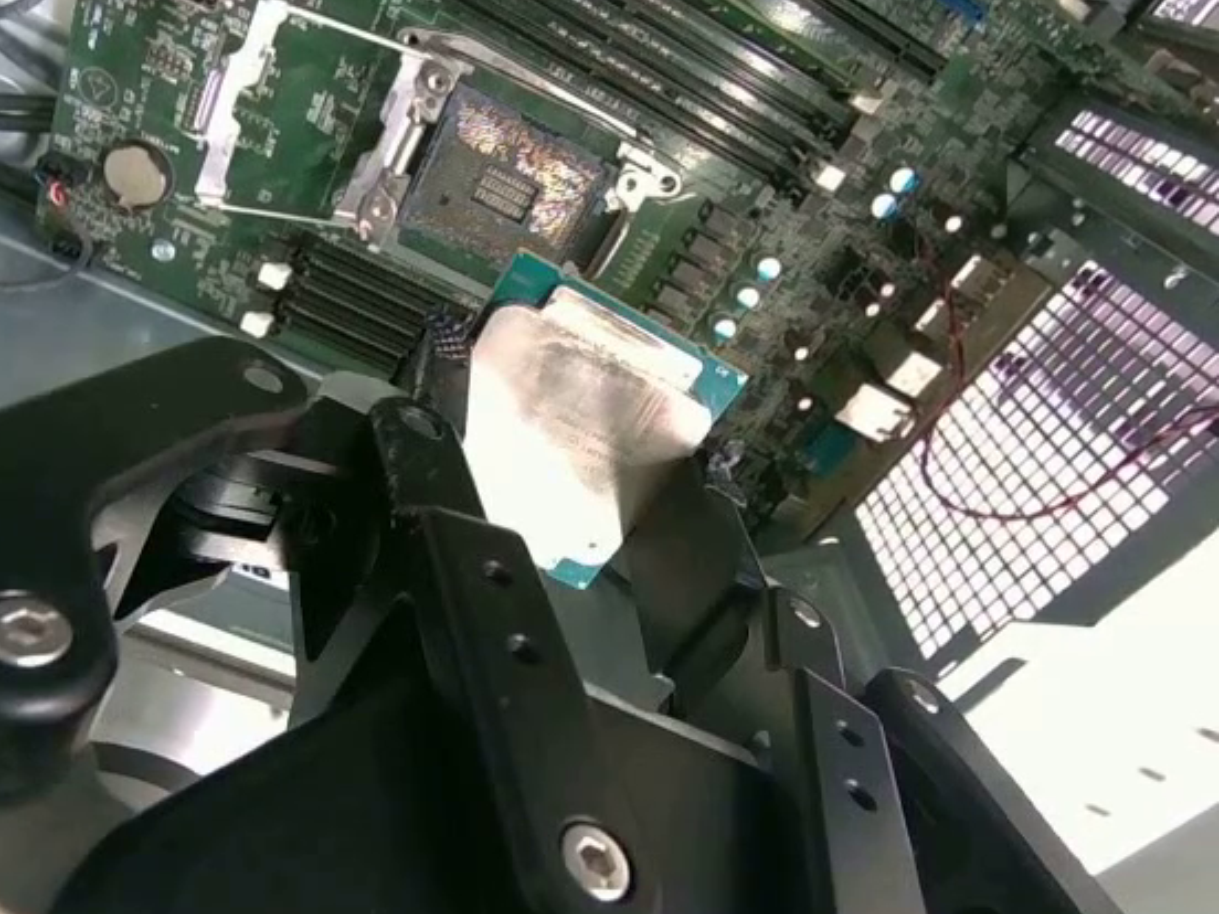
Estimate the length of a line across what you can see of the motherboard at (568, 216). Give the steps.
True size ≈ 32.0 cm
Edge pixels: (73, 216), (1005, 216)
Apparent size = 1005 − 73 = 932 px
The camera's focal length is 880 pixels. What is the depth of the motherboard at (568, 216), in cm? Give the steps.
Distance from the camera = focal length × true size / apparent size = 880 × 32.0 / 932 = 30.2 cm
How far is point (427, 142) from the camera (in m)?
0.284
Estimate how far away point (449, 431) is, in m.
0.113
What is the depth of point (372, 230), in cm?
30.0
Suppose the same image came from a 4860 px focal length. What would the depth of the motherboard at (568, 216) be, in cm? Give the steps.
Distance from the camera = focal length × true size / apparent size = 4860 × 32.0 / 932 = 166.9 cm
